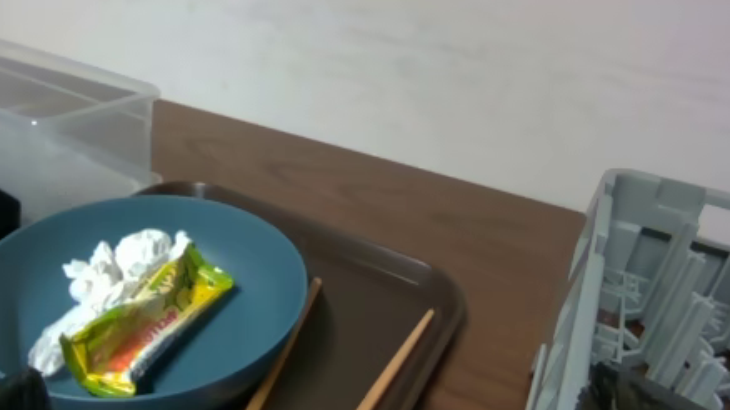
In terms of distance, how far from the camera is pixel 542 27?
1.787 ft

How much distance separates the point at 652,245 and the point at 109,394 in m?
0.404

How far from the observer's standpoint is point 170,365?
31.2 centimetres

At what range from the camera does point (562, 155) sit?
0.583 meters

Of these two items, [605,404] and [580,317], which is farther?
[580,317]

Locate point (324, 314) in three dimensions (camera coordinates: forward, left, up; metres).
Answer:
(0.384, 0.030, -0.078)

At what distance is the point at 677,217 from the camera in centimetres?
43.3

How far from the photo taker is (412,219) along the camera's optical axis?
21.10 inches

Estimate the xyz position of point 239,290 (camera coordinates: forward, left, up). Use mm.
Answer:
(378, 90, -61)

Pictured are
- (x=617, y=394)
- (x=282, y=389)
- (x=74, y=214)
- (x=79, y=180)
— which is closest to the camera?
(x=617, y=394)

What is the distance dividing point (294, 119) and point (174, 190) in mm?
230

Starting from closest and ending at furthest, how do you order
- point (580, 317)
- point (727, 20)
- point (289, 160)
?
point (580, 317), point (727, 20), point (289, 160)

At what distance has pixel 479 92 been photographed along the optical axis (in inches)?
23.17

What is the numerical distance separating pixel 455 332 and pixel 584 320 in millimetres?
143

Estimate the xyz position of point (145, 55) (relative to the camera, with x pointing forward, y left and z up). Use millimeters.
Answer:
(730, 307, 209)

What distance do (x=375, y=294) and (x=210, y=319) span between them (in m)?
0.126

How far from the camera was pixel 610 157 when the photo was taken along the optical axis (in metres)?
0.566

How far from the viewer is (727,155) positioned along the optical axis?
1.739 ft

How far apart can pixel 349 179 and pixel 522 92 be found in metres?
0.198

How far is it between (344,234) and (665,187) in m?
0.249

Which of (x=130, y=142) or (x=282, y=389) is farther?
(x=130, y=142)

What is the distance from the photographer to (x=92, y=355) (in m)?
0.273

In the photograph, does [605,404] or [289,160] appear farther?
[289,160]
